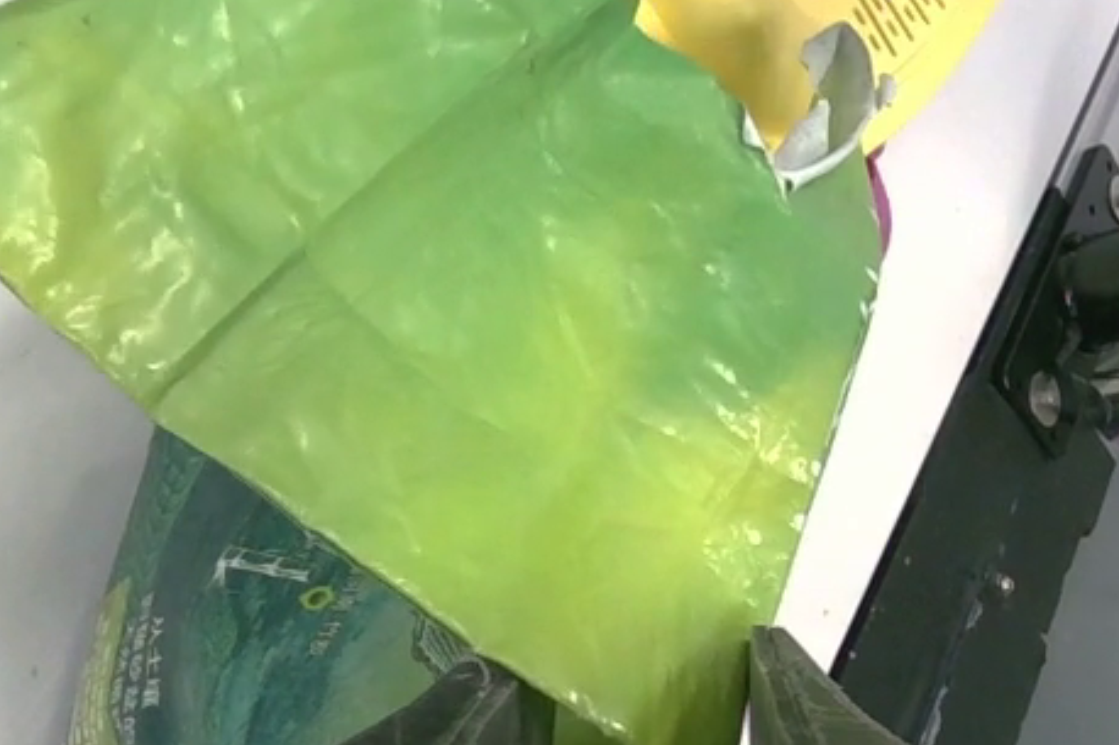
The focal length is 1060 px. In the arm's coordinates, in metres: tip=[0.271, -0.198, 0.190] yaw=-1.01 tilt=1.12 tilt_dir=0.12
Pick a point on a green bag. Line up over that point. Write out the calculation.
Green bag: pixel (323, 155)
Where the gripper would land: (652, 640)
Offset right in the picture ≈ -0.047 m
Offset up in the picture ≈ 0.059 m
Picture right, in the arm's axes = (cos(yaw), sin(yaw)) = (cos(-1.01), sin(-1.01)) = (0.532, -0.847)
Picture up, in the arm's axes = (-sin(yaw), cos(yaw)) = (0.847, 0.532)
Move = offset right × picture right + offset up × picture up = -0.047 × (0.532, -0.847) + 0.059 × (0.847, 0.532) = (0.025, 0.071) m
New position = tip + move = (0.271, -0.198) + (0.025, 0.071) = (0.296, -0.127) m
Length of the move = √(0.025² + 0.071²) = 0.075 m
Lined up before moving (within 0.02 m)? 0.075 ≥ 0.02, so no
